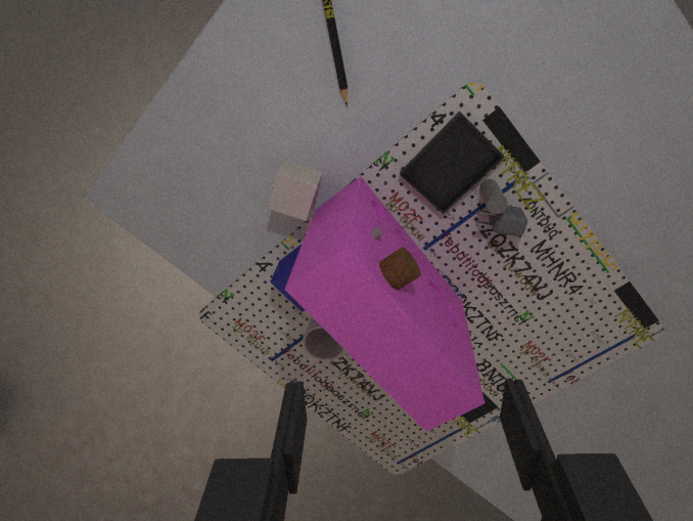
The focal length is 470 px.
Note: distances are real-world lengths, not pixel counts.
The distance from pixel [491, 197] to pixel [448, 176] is 5.8 centimetres.
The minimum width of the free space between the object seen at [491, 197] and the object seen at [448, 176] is 0.8 centimetres.
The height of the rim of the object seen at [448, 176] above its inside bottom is 0.9 centimetres.
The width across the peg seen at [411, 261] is 3.0 centimetres.
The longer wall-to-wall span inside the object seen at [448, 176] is 8.1 centimetres.
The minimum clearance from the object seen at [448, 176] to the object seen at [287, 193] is 8.3 centimetres.
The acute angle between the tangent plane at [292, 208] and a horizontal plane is 0°.
